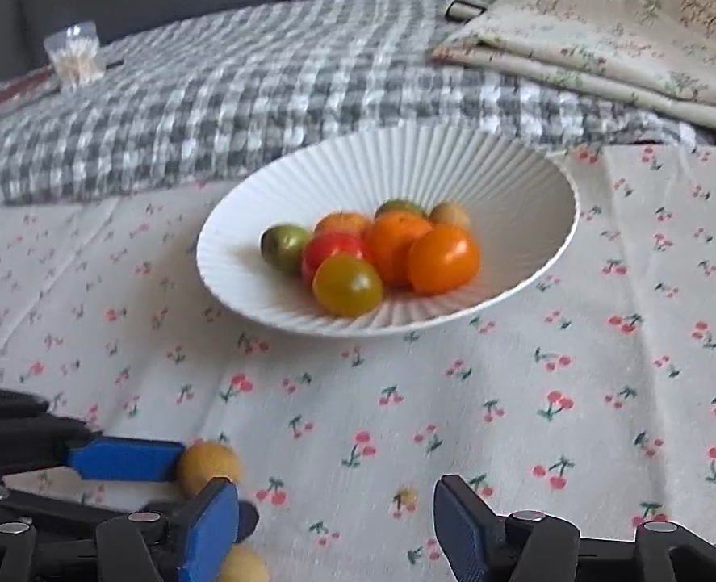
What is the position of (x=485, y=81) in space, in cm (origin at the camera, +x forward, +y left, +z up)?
(44.8, -10.0, 16.5)

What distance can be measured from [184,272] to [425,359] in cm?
18.6

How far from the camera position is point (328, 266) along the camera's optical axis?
11.02 inches

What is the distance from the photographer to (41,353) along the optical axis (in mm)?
353

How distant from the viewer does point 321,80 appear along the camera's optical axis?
49.3cm

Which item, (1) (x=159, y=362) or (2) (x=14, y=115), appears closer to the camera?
(1) (x=159, y=362)

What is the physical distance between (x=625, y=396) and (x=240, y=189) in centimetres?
26.3

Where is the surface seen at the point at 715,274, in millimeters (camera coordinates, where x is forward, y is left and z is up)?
(294, -199, 13)

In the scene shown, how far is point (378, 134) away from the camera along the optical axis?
416 mm

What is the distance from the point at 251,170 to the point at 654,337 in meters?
0.33

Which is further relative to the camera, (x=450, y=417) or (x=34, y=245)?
(x=34, y=245)

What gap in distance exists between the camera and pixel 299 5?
0.82 meters

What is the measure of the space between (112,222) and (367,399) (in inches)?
12.37

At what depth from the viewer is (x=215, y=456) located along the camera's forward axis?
0.776 ft

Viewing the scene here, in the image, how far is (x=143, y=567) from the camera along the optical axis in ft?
0.24

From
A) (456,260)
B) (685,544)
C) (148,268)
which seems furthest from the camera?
(148,268)

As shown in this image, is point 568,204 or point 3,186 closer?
point 568,204

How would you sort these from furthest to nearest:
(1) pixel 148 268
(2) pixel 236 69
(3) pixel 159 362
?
(2) pixel 236 69
(1) pixel 148 268
(3) pixel 159 362

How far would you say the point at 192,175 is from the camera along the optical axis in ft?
1.59

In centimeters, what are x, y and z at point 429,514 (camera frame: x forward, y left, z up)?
(21.9, -2.8, -8.5)

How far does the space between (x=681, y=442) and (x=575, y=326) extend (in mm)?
86

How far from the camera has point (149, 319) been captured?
0.36 m
